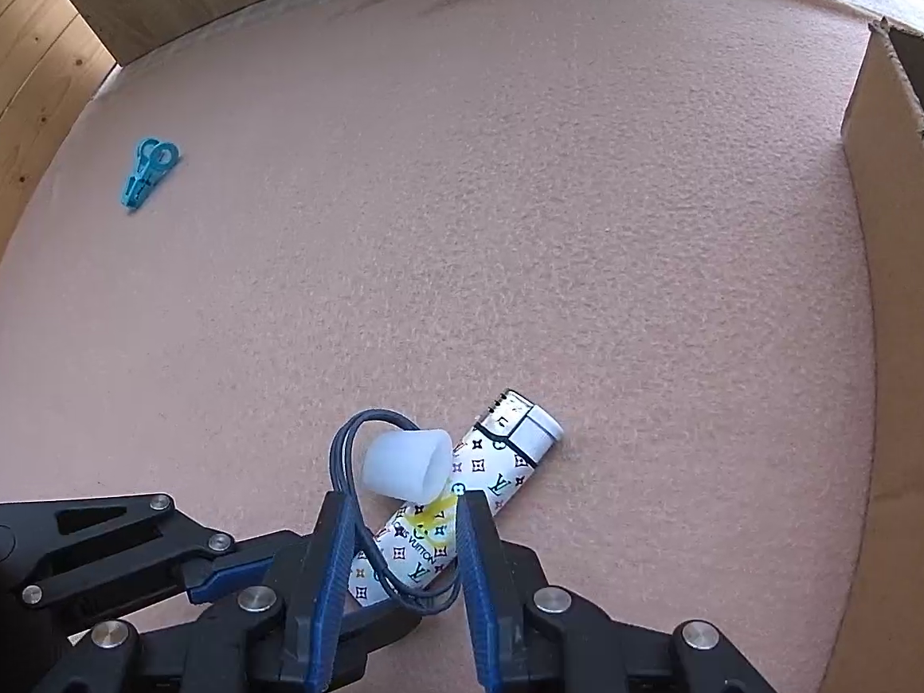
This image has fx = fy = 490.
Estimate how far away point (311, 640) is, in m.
0.07
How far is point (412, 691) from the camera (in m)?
0.14
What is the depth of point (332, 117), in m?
0.23
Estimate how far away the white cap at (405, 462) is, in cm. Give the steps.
Actual span ≈ 2.0 cm
Opposite edges: (403, 501), (407, 430)
Span in pixels = √((407 - 403)² + (501 - 430)²) = 71 px
Distance from the camera = focal length · actual span / span in pixels = 490 · 2.0 / 71 = 13.8 cm
